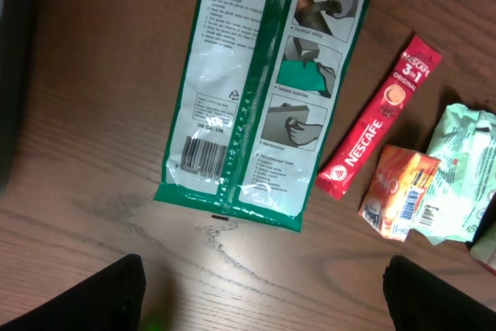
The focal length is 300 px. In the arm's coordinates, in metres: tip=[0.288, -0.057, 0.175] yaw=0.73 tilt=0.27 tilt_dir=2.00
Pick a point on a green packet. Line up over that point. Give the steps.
Green packet: pixel (271, 46)
Where the gripper would land: (246, 165)
Offset right in the image ≈ 0.020 m
Offset up in the image ≈ 0.099 m
Image right, in the arm's axes = (cos(yaw), sin(yaw)) = (cos(0.73), sin(0.73)) = (0.745, 0.667)
Image up, in the arm's axes = (-sin(yaw), cos(yaw)) = (-0.667, 0.745)
Move = offset right * image right + offset up * image up = 0.020 * (0.745, 0.667) + 0.099 * (-0.667, 0.745) = (-0.051, 0.087) m
New position = tip + move = (0.288, -0.057) + (-0.051, 0.087) = (0.237, 0.030) m
Distance to move = sqrt((-0.051)^2 + 0.087^2) = 0.101 m
Lined up before moving (within 0.02 m)? 0.101 >= 0.02, so no
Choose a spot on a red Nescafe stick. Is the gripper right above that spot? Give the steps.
Red Nescafe stick: pixel (420, 59)
Where the gripper would land: (246, 165)
Offset right in the image ≈ 0.150 m
Offset up in the image ≈ 0.093 m
Image right, in the arm's axes = (cos(yaw), sin(yaw)) = (cos(0.73), sin(0.73)) = (0.745, 0.667)
Image up, in the arm's axes = (-sin(yaw), cos(yaw)) = (-0.667, 0.745)
Move = offset right * image right + offset up * image up = 0.150 * (0.745, 0.667) + 0.093 * (-0.667, 0.745) = (0.050, 0.169) m
New position = tip + move = (0.288, -0.057) + (0.050, 0.169) = (0.338, 0.112) m
Distance to move = sqrt(0.050^2 + 0.169^2) = 0.176 m
Lined up (within 0.02 m)? 0.176 >= 0.02, so no
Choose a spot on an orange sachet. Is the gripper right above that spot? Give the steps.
Orange sachet: pixel (405, 171)
Where the gripper would land: (246, 165)
Offset right in the image ≈ 0.125 m
Offset up in the image ≈ 0.002 m
Image right, in the arm's axes = (cos(yaw), sin(yaw)) = (cos(0.73), sin(0.73)) = (0.745, 0.667)
Image up, in the arm's axes = (-sin(yaw), cos(yaw)) = (-0.667, 0.745)
Move = offset right * image right + offset up * image up = 0.125 * (0.745, 0.667) + 0.002 * (-0.667, 0.745) = (0.092, 0.085) m
New position = tip + move = (0.288, -0.057) + (0.092, 0.085) = (0.380, 0.028) m
Distance to move = sqrt(0.092^2 + 0.085^2) = 0.125 m
Lined up (within 0.02 m)? 0.125 >= 0.02, so no
